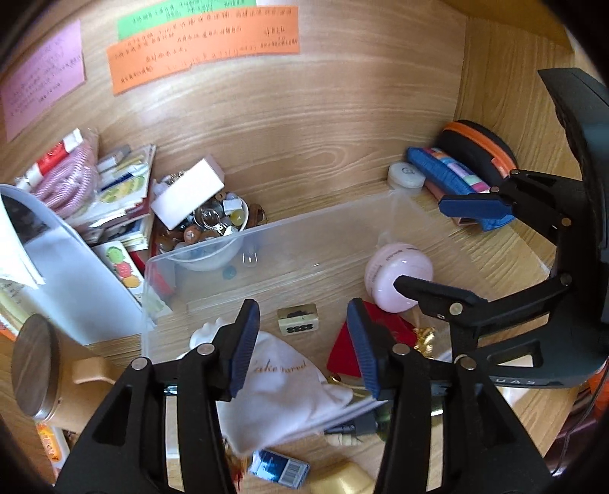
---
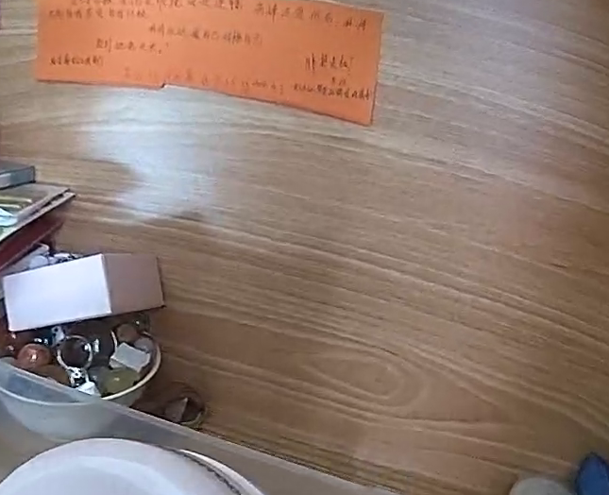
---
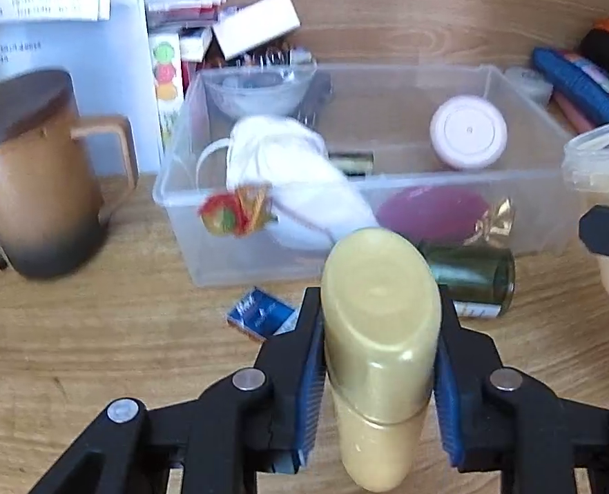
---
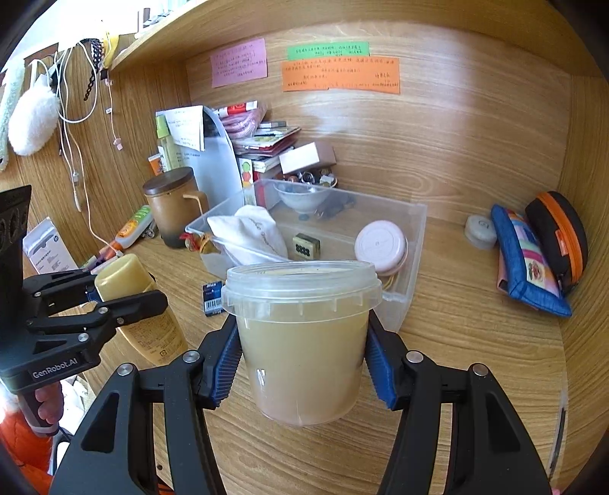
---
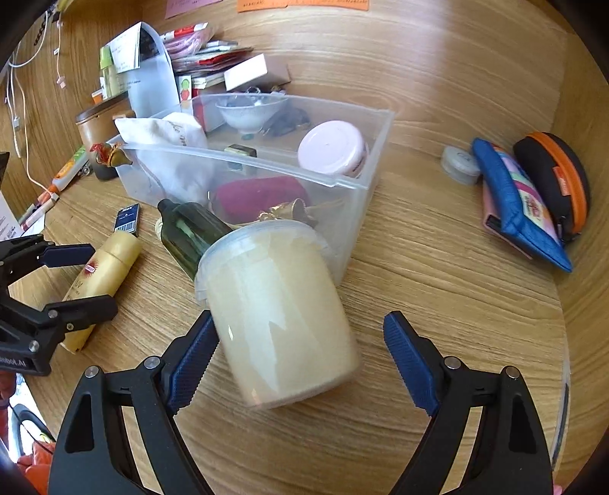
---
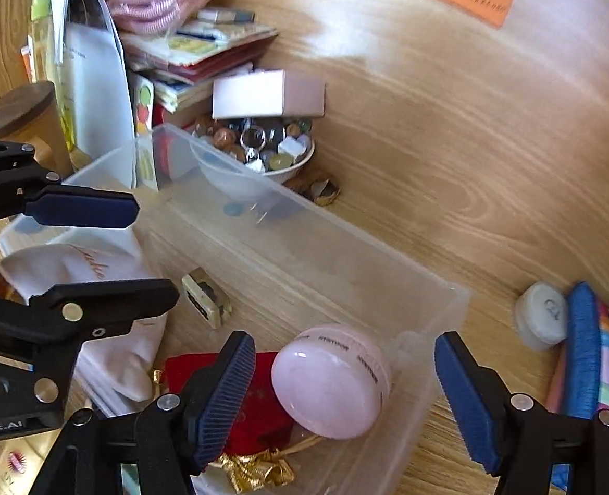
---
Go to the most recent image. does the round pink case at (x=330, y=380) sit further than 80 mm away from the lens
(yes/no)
Yes.

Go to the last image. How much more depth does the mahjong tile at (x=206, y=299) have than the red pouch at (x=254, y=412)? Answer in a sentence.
Relative to the camera, the mahjong tile at (x=206, y=299) is deeper than the red pouch at (x=254, y=412) by 36 mm.

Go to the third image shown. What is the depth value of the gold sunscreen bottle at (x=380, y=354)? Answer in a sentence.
Relative to the camera, the gold sunscreen bottle at (x=380, y=354) sits at a depth of 90 mm.

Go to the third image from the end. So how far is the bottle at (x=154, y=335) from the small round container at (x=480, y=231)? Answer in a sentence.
In the real scene, the bottle at (x=154, y=335) and the small round container at (x=480, y=231) are separated by 438 mm, point to point.

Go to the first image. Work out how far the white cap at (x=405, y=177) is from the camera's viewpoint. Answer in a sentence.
The depth at the white cap at (x=405, y=177) is 343 mm.

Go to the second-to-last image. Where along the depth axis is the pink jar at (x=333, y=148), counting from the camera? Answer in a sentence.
The photo places the pink jar at (x=333, y=148) at a depth of 182 mm.

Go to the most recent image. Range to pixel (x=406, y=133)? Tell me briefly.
Pixel (x=406, y=133) appears at a camera distance of 256 mm.

